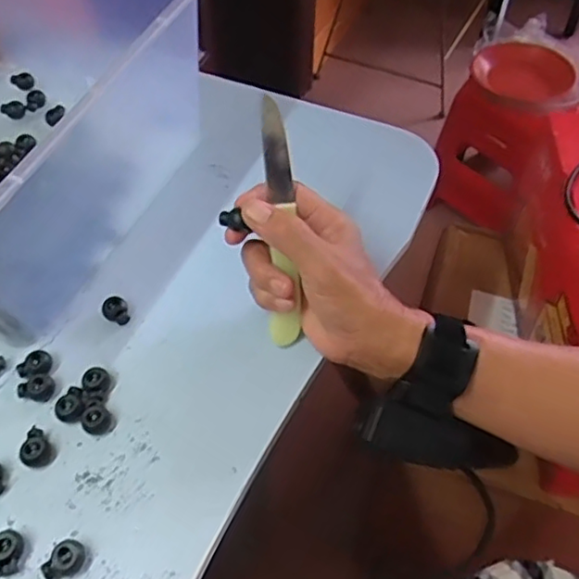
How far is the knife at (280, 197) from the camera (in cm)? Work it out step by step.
Edges: (273, 100), (285, 348)
Physical size across the view ≈ 16.5 cm
Size in the image = √((285 − 273)² + (348 − 100)²) = 248 px
Focal length ≈ 620 px
Depth = focal length × physical size ÷ size in the image = 620 × 16.5 ÷ 248 = 41.2 cm
